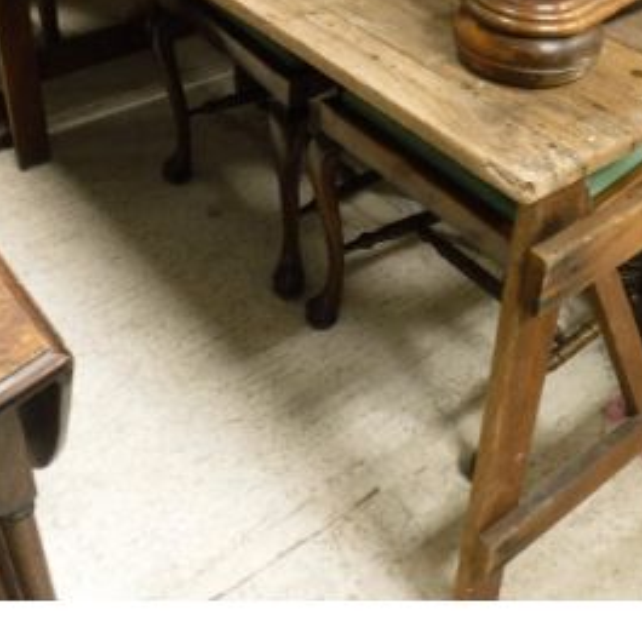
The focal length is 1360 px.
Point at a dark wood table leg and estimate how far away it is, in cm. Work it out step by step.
Position in the image: (509, 398)
Edges: (471, 597), (548, 199)
Span in the image = sqrt((548 - 471)^2 + (597 - 199)^2) = 405 px
Actual span: about 53.3 cm
Distance from the camera = focal length * actual span / span in the image = 1360 * 53.3 / 405 = 179.0 cm
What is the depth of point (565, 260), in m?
1.614
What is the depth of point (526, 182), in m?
1.526
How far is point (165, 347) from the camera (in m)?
2.571
